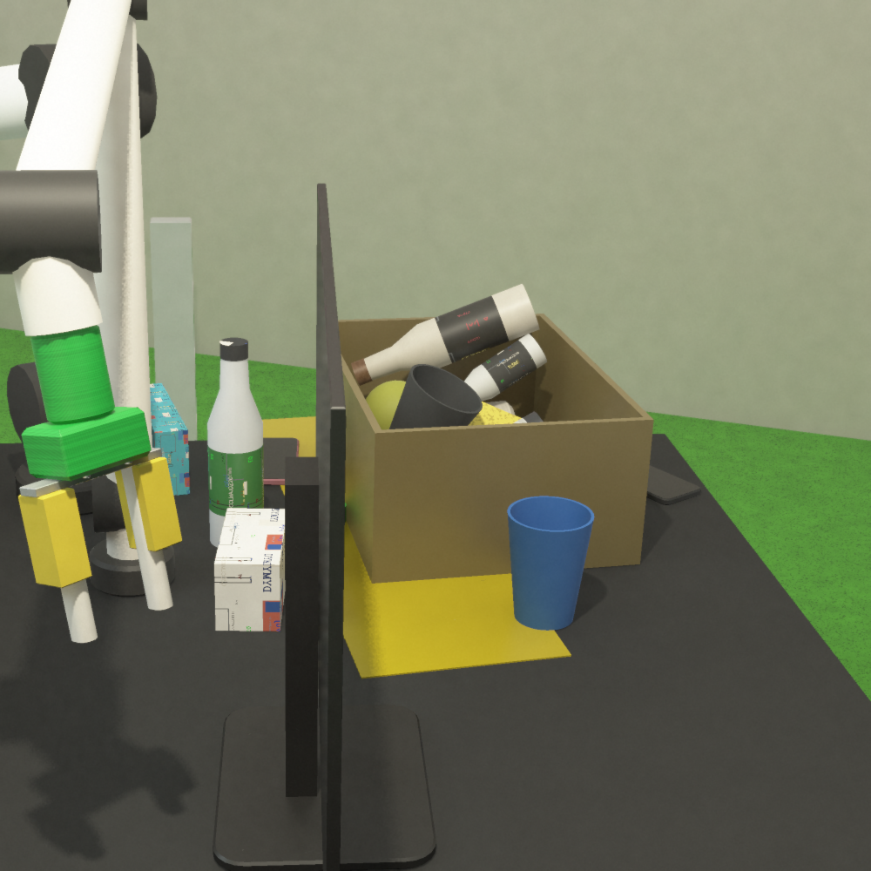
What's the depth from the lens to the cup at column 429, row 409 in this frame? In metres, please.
1.57
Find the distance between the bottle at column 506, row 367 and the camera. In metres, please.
1.74
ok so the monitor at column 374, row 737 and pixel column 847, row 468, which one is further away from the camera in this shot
pixel column 847, row 468
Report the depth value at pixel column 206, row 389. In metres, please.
4.79
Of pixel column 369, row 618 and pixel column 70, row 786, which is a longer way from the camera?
pixel column 369, row 618
